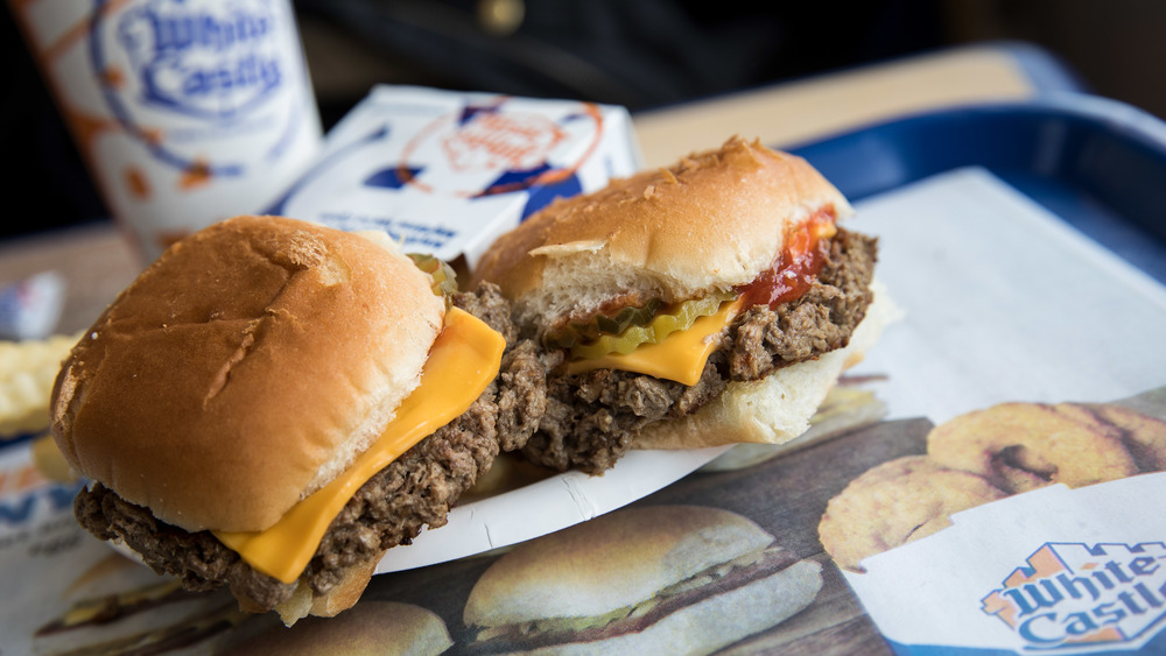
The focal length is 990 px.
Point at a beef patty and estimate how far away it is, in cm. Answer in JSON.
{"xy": [371, 505], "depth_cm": 15.0}
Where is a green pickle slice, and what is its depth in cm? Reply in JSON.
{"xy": [646, 329], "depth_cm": 16.8}
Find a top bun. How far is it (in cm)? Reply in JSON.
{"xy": [245, 371], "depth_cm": 14.9}
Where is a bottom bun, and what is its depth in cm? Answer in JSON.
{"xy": [773, 395], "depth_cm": 16.9}
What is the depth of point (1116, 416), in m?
0.17
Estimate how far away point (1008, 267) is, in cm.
22.0
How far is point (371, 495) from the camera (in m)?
0.15
